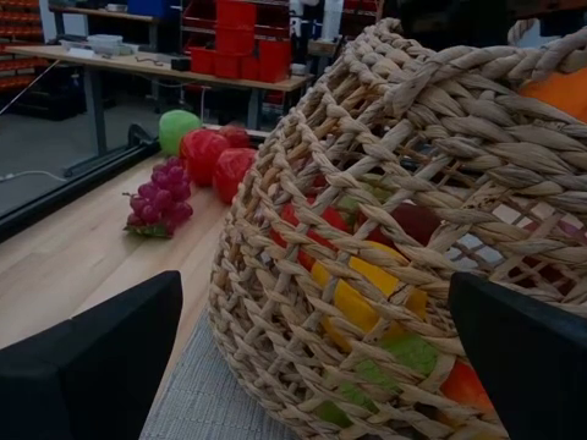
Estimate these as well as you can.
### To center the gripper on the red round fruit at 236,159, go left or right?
Left

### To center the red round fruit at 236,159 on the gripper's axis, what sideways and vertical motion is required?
8 cm to the left and 5 cm down

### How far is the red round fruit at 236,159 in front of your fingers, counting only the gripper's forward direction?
43 cm

